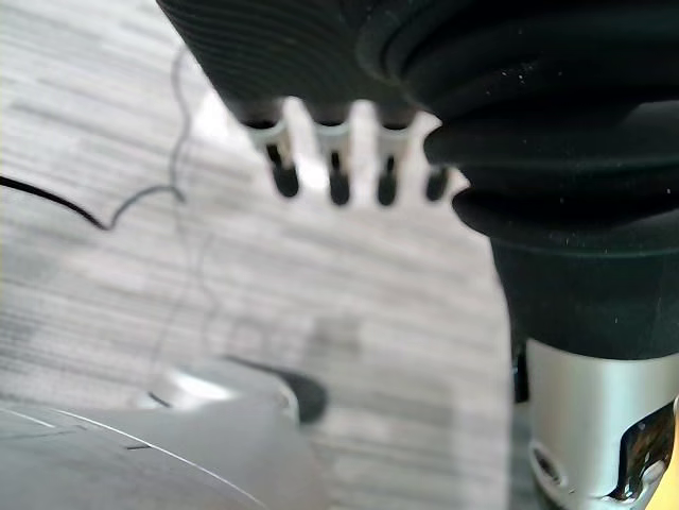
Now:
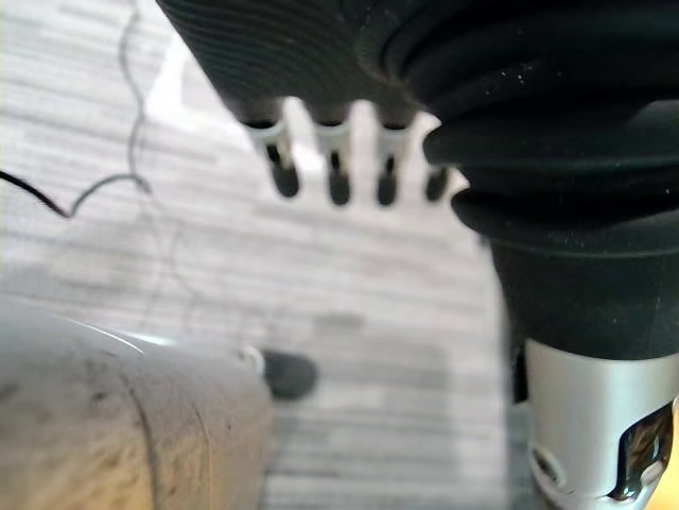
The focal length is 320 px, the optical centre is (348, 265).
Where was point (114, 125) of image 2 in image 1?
[160, 139]
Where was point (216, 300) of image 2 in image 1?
[238, 315]
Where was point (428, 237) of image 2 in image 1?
[447, 271]
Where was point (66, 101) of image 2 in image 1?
[119, 113]
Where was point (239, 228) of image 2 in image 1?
[266, 247]
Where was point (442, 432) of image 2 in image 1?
[446, 472]
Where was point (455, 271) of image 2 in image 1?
[472, 308]
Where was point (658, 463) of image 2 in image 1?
on the gripper
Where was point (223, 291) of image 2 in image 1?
[245, 307]
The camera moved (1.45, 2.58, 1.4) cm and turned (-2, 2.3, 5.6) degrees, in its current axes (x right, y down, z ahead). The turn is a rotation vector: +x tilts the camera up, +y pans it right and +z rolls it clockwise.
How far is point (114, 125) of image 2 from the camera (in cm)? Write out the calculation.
In image 1: (160, 139)
Lens distortion: small
Corrected for the turn = (160, 139) rotated by (2, -2.3, -5.6) degrees = (127, 143)
Disparity in y = 143 - 125 = 18 px
Pixels from centre = 143 - 265 = -122 px
Depth = (focal length * move down - pixels from centre * move ahead) / disparity = (320 * 2.58 - (-122) * 1.4) / 18 = (825.6 - (-170.8)) / 18 = 996.4 / 18 = 55.4 cm
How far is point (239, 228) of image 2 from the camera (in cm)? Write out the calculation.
In image 1: (266, 247)
Lens distortion: small
Corrected for the turn = (266, 247) rotated by (2, -2.3, -5.6) degrees = (250, 244)
Disparity in y = 244 - 228 = 16 px
Pixels from centre = 244 - 265 = -21 px
Depth = (focal length * move down - pixels from centre * move ahead) / disparity = (320 * 2.58 - (-21) * 1.4) / 16 = (825.6 - (-29.4)) / 16 = 855 / 16 = 53.4 cm
